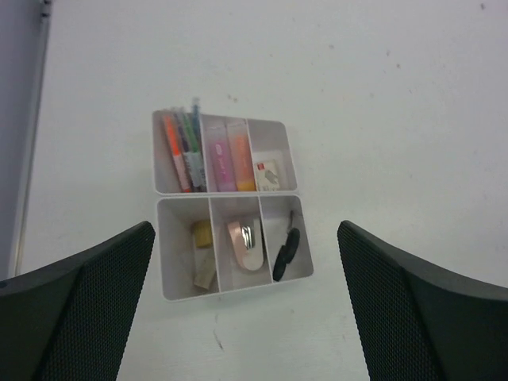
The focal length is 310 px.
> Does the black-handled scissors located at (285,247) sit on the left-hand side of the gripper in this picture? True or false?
False
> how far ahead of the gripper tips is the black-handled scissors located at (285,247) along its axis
3.8 in
